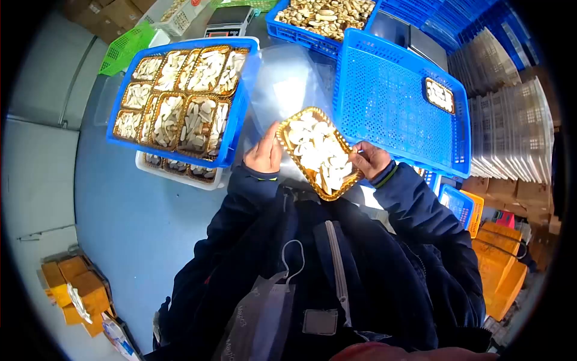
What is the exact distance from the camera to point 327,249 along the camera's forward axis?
224 millimetres

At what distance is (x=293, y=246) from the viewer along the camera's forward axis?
0.229m

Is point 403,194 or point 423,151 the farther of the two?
point 423,151

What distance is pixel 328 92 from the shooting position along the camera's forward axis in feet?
2.106

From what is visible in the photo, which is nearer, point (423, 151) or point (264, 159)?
point (264, 159)

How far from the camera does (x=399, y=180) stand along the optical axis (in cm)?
28.8

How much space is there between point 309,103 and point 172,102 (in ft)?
1.556

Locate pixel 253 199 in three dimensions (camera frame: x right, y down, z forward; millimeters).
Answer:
(-58, 49, 352)

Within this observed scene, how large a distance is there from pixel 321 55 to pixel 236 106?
1.490ft

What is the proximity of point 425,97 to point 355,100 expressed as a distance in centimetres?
34.4

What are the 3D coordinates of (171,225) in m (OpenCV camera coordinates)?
(-0.863, 0.393, 1.203)

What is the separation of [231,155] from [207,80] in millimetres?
246

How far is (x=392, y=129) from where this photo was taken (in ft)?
1.771

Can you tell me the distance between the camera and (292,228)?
0.309m

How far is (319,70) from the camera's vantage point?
2.099 feet

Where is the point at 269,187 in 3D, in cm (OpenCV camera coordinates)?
(-2.7, 2.7, 37.1)

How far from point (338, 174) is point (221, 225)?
26.4 cm

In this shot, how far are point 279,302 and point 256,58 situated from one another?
59.3cm

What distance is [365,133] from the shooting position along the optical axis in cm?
53.7

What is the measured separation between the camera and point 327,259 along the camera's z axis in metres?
0.209
